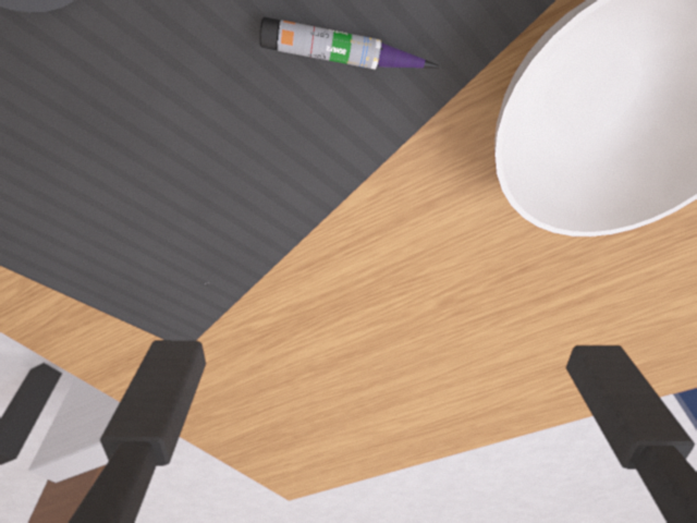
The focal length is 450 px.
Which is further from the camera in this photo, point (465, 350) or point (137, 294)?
point (465, 350)

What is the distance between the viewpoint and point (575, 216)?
273 mm

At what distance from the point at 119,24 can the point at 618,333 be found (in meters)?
0.451

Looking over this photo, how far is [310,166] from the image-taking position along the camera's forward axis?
11.46 inches

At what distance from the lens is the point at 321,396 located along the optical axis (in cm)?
46.7

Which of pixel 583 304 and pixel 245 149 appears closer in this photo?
pixel 245 149

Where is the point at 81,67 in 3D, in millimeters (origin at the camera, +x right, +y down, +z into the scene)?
(-147, -107, 248)

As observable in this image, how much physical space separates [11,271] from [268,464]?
1.200ft

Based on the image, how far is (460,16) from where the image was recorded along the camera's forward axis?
23.6 centimetres

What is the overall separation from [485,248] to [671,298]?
18.1 cm

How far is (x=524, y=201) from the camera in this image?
26.2 cm

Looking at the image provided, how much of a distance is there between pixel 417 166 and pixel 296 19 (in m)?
0.114

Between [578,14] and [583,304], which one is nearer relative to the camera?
[578,14]

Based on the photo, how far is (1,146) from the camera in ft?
0.908

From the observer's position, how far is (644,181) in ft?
0.888

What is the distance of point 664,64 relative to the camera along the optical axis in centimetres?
24.9

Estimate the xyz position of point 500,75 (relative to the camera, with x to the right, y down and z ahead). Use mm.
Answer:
(87, -107, 258)
